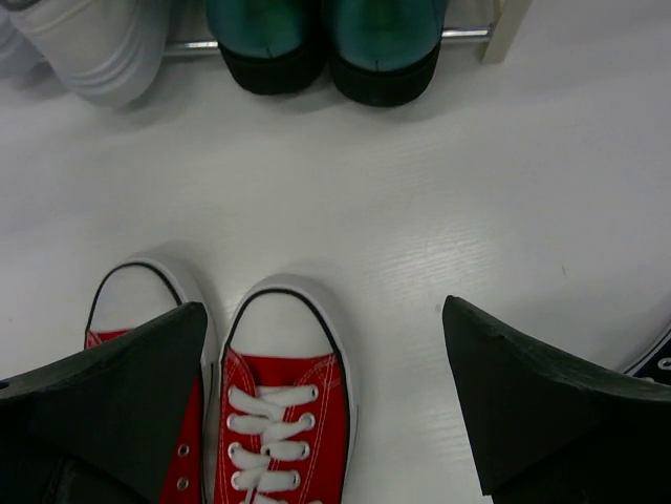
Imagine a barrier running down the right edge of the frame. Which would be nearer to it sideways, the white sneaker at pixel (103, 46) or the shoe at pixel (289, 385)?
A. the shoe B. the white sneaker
A
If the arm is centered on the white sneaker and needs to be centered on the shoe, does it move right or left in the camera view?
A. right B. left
A
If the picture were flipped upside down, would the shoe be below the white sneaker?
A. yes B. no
B
